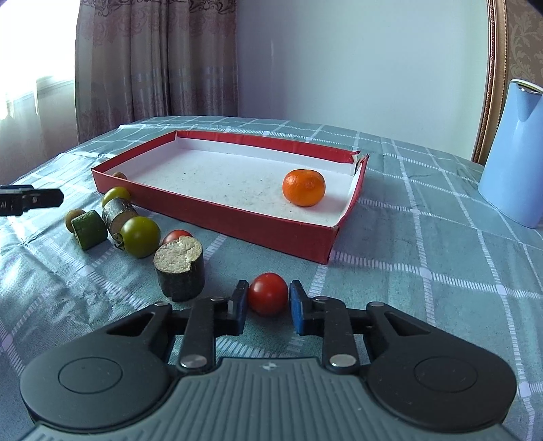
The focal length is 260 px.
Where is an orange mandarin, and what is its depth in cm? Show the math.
Pixel: (304, 187)
Edge pixels: (282, 188), (325, 188)
Apparent span = 325 - 282 = 43 px
True span ~ 4.5 cm
Depth = focal length * true span / apparent span = 260 * 4.5 / 43 = 27.2 cm
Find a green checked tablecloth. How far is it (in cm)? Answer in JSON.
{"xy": [424, 254], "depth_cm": 20.3}
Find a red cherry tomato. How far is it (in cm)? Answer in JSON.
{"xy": [268, 293], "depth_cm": 13.5}
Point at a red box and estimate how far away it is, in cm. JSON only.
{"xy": [238, 226], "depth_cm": 20.9}
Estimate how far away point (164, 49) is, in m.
0.847
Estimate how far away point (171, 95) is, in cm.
99.3
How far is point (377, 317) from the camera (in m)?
0.079
